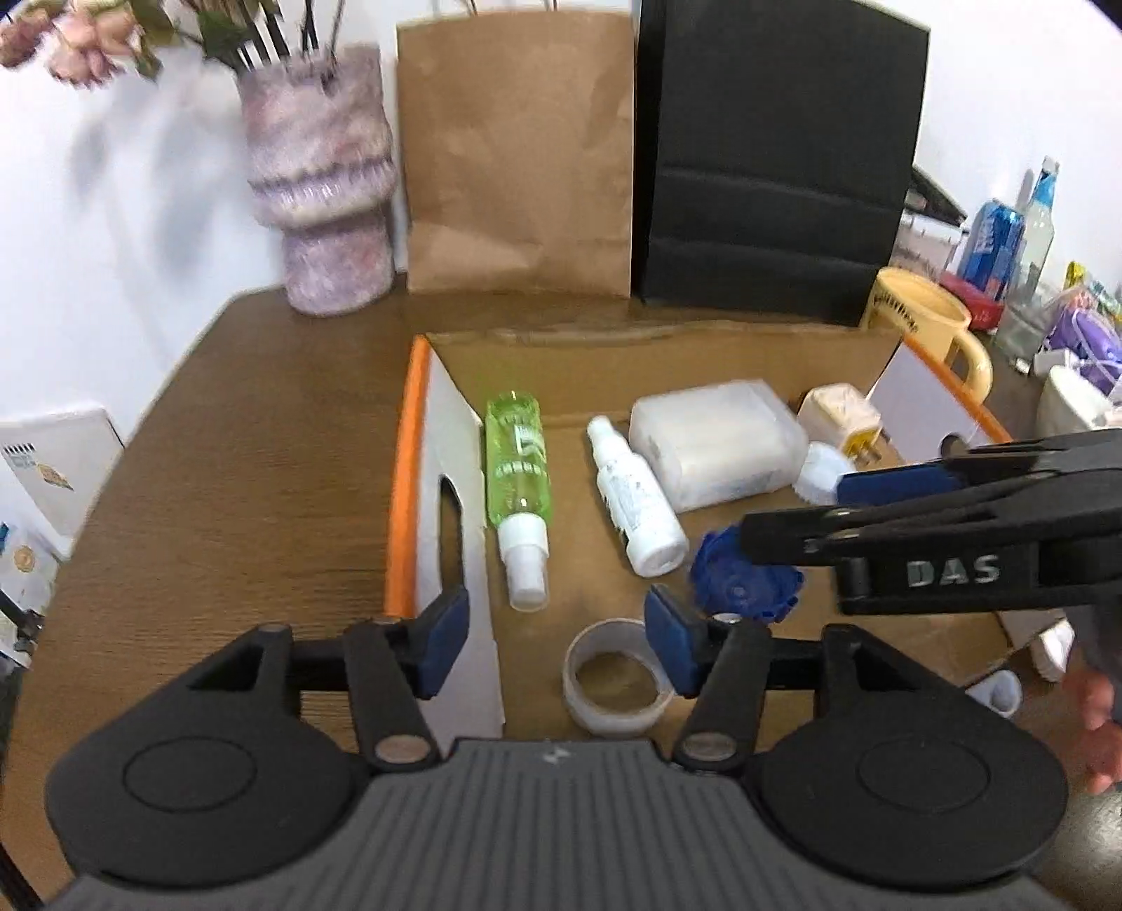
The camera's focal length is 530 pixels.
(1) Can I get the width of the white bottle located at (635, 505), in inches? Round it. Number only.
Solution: 1
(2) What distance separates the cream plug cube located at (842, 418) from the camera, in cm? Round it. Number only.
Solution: 29
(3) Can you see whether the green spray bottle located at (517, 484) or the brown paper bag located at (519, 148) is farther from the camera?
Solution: brown paper bag
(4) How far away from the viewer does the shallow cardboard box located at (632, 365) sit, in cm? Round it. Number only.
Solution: 30
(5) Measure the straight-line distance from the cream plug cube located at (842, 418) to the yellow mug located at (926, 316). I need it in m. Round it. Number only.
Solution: 0.15
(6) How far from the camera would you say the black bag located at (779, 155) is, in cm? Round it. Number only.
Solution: 36
